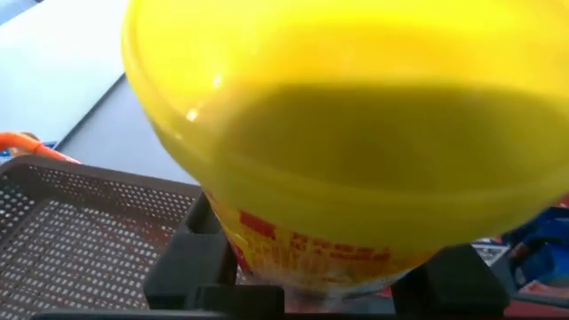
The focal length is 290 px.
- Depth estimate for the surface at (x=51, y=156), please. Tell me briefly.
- The depth of the surface at (x=51, y=156) is 0.458 m.
